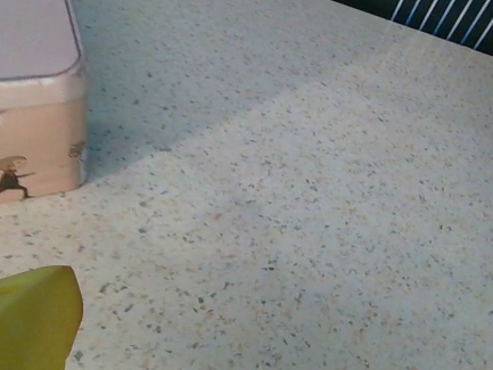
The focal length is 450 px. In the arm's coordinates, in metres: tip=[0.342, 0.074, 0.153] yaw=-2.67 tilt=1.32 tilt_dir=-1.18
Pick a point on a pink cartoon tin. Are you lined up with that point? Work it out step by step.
Pink cartoon tin: pixel (8, 84)
Where the gripper would land if lowered vertically: below the image
Error right in the image ≈ -0.109 m
Error up in the image ≈ 0.103 m
Image right, in the arm's axes = (cos(yaw), sin(yaw)) = (cos(-2.67), sin(-2.67)) = (-0.891, -0.454)
Image up, in the arm's axes = (-sin(yaw), cos(yaw)) = (0.454, -0.891)
Move = error right × image right + error up × image up = -0.109 × (-0.891, -0.454) + 0.103 × (0.454, -0.891) = (0.144, -0.042) m
New position = tip + move = (0.342, 0.074) + (0.144, -0.042) = (0.486, 0.032) m
Distance to move = √(0.144² + (-0.042)²) = 0.150 m
Lined up (within 0.02 m)? 0.150 ≥ 0.02, so no
